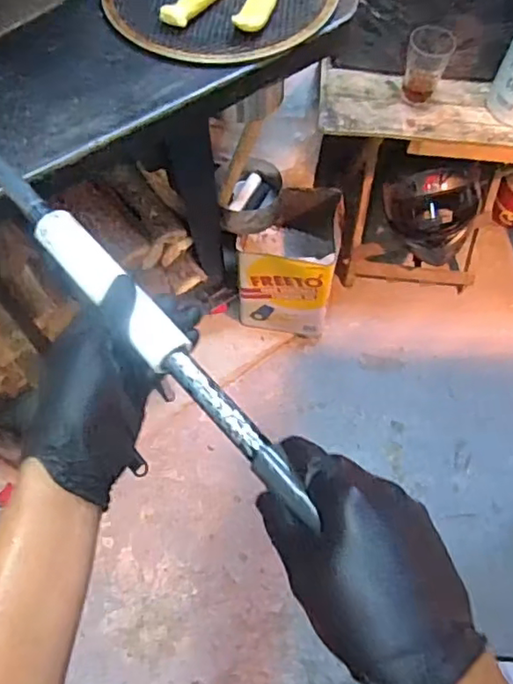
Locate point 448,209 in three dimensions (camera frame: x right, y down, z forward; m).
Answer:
(0.509, -0.351, 1.576)

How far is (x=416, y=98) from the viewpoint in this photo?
1.19 metres

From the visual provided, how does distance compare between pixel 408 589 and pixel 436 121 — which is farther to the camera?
pixel 436 121

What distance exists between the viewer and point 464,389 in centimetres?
169.0

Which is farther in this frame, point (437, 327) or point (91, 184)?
point (437, 327)

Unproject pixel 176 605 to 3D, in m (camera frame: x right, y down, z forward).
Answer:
(-0.187, 0.614, 1.418)

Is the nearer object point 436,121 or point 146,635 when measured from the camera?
point 436,121

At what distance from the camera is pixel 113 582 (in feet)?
4.55

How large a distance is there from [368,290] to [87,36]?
4.306 feet

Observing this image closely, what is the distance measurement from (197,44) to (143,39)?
0.177 feet

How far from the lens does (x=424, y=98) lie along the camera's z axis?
3.859 ft

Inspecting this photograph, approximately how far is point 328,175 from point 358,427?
990 mm

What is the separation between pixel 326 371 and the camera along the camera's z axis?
5.530 feet

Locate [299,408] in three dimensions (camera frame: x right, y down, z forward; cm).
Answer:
(12.0, 18.5, 166.8)

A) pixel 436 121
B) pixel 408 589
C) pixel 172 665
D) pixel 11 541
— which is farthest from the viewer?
pixel 172 665

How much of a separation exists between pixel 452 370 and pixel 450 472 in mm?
304

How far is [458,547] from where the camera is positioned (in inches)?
57.33

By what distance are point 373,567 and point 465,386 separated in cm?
148.4

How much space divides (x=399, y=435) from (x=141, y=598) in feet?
2.47

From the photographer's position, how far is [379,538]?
312 millimetres

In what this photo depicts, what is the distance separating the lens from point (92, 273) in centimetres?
44.7

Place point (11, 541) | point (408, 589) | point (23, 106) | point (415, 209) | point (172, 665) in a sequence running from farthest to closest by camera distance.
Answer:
point (415, 209), point (172, 665), point (23, 106), point (11, 541), point (408, 589)

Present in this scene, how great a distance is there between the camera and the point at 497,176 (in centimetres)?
161.0
